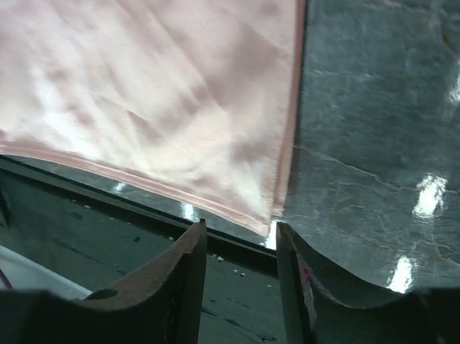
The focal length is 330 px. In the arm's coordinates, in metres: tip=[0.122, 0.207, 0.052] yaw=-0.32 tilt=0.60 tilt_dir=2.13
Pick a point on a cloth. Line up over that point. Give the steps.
Cloth: at (157, 86)
Spot straight below the gripper: (278, 186)
Gap right in the image ≈ -0.076 m
Gap up in the image ≈ 0.049 m
Image right, in the arm's axes = (cos(yaw), sin(yaw)) = (cos(-0.32), sin(-0.32)) = (0.949, -0.315)
Image up, in the arm's axes = (-sin(yaw), cos(yaw)) = (0.315, 0.949)
Move = gap right × image right + gap up × image up = -0.076 × (0.949, -0.315) + 0.049 × (0.315, 0.949) = (-0.057, 0.070) m
Target = tip + move = (0.122, 0.207) + (-0.057, 0.070) = (0.065, 0.277) m
Length of the move = √((-0.057)² + 0.070²) = 0.090 m
Lined up before the move (within 0.02 m)? 0.090 ≥ 0.02, so no
